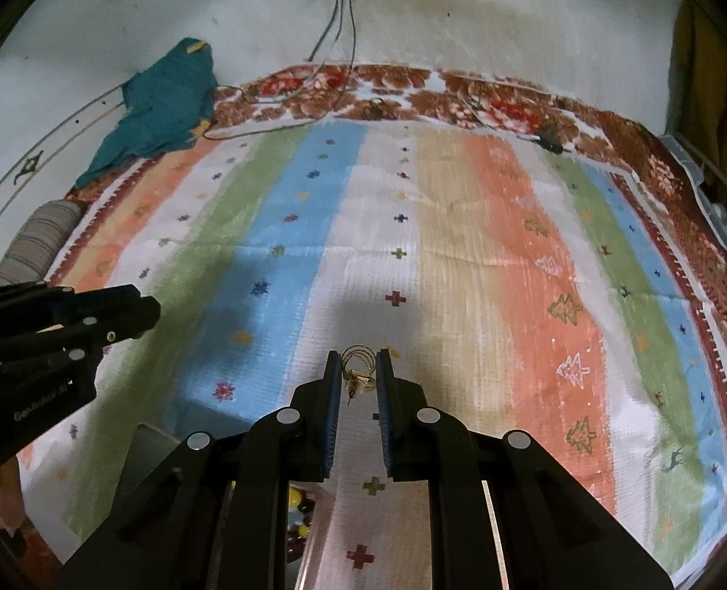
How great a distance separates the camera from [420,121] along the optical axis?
56.7cm

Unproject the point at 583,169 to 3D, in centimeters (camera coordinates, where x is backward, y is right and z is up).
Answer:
(-47.7, 49.8, 28.3)

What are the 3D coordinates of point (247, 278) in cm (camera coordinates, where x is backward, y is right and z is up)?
(-31.1, -13.0, 1.8)

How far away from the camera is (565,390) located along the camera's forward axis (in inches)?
8.56

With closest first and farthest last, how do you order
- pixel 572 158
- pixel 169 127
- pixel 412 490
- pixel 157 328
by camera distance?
pixel 412 490 < pixel 157 328 < pixel 572 158 < pixel 169 127

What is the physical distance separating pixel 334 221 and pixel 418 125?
37.6 centimetres

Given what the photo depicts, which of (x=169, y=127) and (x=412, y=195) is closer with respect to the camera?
(x=412, y=195)

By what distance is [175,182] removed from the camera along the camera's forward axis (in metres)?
0.46

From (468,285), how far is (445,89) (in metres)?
0.66

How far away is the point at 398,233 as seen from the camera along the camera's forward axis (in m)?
0.34

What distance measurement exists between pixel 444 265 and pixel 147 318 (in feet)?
0.91

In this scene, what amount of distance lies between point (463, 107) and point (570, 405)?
0.70 m

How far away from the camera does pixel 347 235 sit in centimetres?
34.1

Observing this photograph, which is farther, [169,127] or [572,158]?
[169,127]

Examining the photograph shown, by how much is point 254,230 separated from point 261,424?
33.1 centimetres

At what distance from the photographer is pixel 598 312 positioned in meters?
0.26

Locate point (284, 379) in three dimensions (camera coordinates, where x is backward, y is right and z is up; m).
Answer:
(-0.241, -0.069, -0.074)

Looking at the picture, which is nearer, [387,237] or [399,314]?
[399,314]

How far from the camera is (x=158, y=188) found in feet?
1.50

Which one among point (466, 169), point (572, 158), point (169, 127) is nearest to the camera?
point (466, 169)

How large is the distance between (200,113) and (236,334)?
2.485 feet

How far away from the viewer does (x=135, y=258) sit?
33.7 centimetres

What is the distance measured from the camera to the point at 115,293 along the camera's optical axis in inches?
4.62
